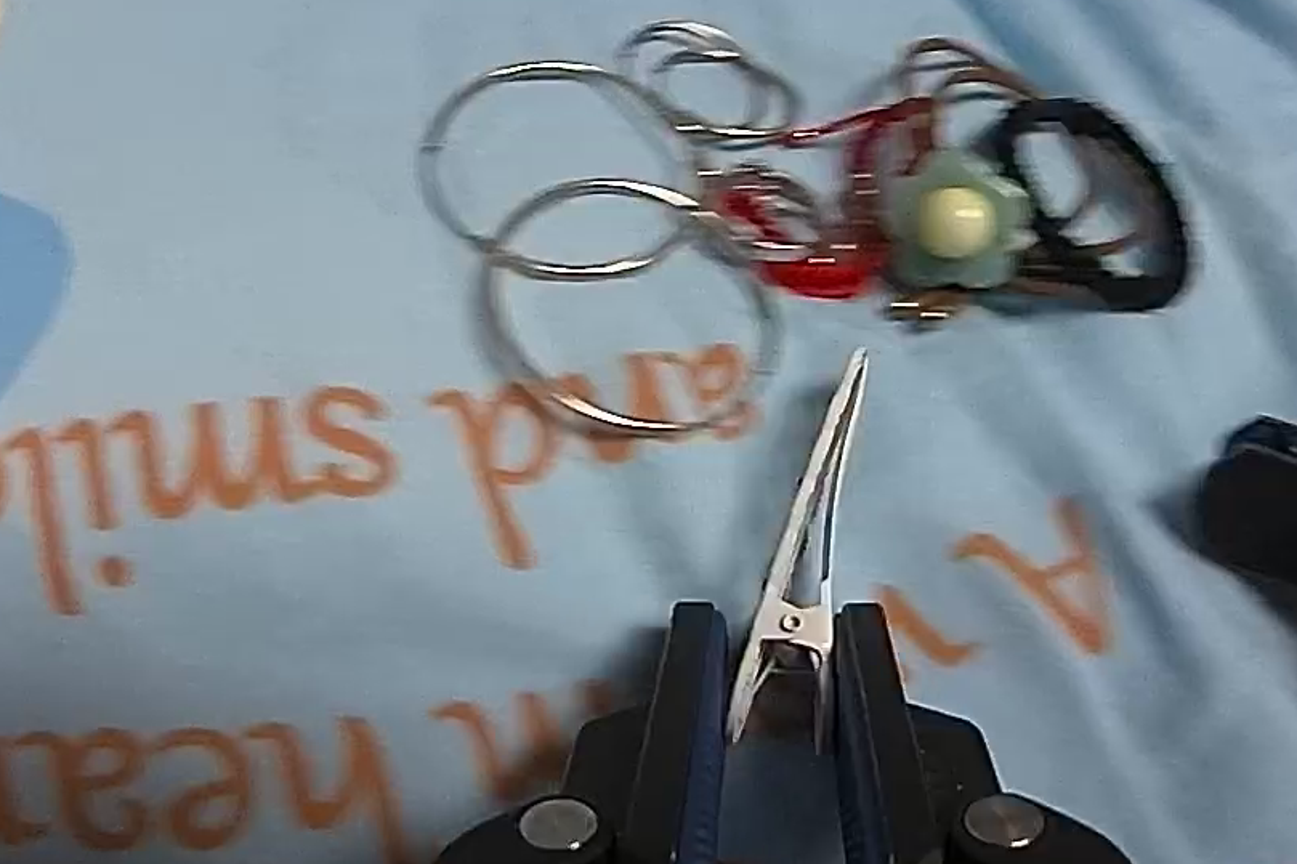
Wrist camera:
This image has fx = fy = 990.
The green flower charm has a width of 2.5 centimetres.
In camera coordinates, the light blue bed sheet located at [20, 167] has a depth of 10.8 centimetres.
